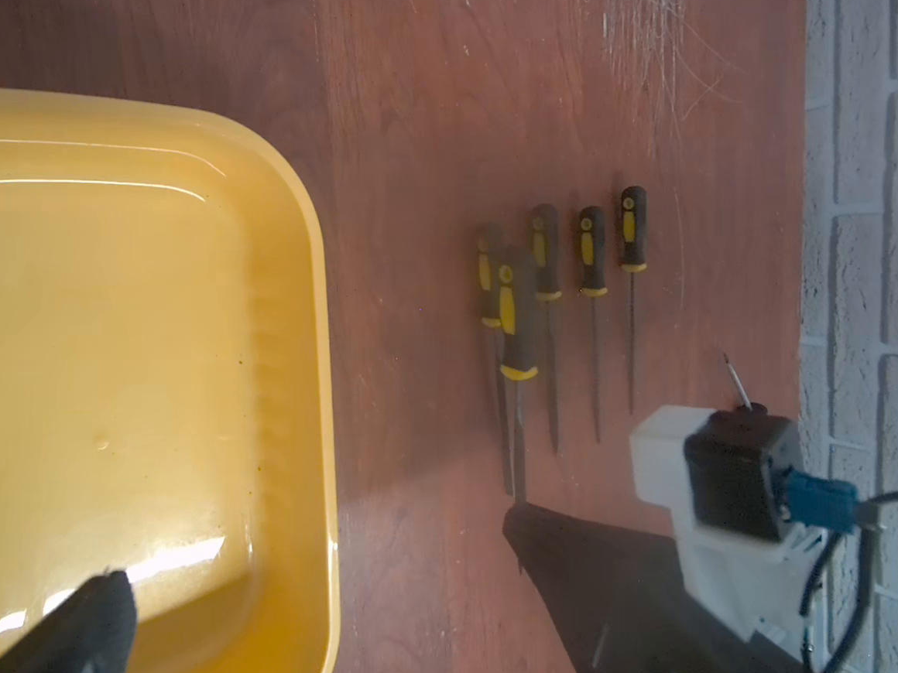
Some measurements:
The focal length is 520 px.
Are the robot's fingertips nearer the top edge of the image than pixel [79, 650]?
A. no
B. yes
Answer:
B
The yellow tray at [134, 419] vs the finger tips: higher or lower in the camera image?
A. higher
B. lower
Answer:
A
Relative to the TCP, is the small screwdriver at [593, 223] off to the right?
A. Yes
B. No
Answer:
A
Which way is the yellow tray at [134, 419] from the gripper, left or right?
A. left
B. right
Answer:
A
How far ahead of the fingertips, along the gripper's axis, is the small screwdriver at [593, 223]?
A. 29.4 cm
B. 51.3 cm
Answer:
A
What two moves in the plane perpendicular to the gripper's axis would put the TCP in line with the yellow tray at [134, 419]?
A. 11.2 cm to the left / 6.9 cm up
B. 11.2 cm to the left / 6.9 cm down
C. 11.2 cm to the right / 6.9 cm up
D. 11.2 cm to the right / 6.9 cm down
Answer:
B
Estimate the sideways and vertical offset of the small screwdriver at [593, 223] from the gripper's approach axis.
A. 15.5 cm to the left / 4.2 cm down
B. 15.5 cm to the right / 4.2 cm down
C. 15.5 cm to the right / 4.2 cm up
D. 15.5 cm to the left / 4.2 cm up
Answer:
B
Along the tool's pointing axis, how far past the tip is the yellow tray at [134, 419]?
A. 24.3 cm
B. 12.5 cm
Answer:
B
